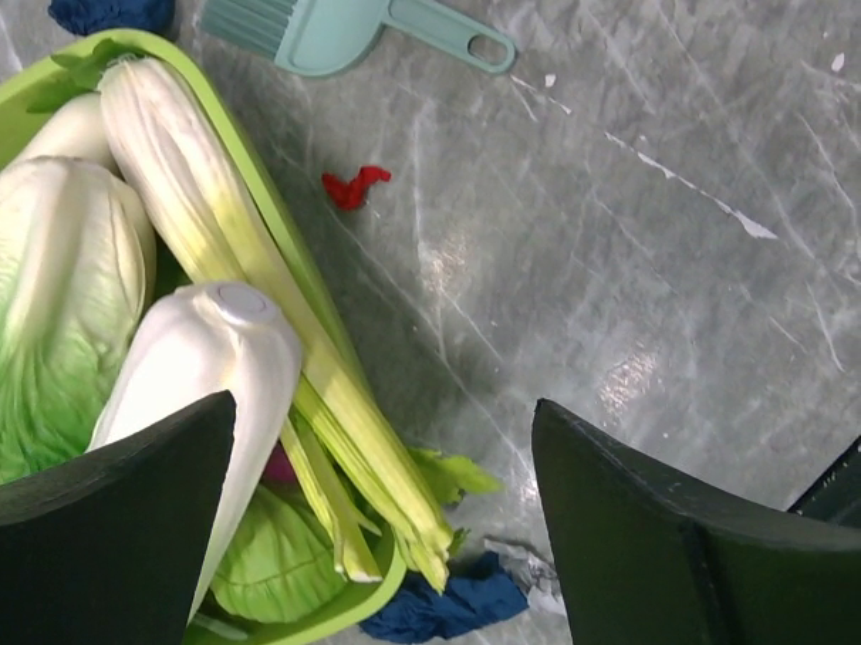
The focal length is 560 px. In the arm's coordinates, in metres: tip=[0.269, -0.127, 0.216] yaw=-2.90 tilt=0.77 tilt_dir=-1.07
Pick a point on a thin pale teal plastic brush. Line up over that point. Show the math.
Thin pale teal plastic brush: at (310, 36)
Spot straight below the gripper: (477, 327)
Offset right in the image: about -0.105 m
Offset up in the image: about 0.177 m
Image right, in the arm's axes = (cos(yaw), sin(yaw)) = (cos(-2.90), sin(-2.90)) = (-0.971, -0.239)
Image up, in the arm's axes = (-sin(yaw), cos(yaw)) = (0.239, -0.971)
Move = offset right * image right + offset up * image up = -0.105 * (-0.971, -0.239) + 0.177 * (0.239, -0.971) = (0.144, -0.147) m
Target = tip + move = (0.269, -0.127) + (0.144, -0.147) = (0.413, -0.274) m
Length of the move = sqrt(0.144^2 + (-0.147)^2) = 0.206 m
Lined up before the move (within 0.02 m)? 0.206 >= 0.02, so no
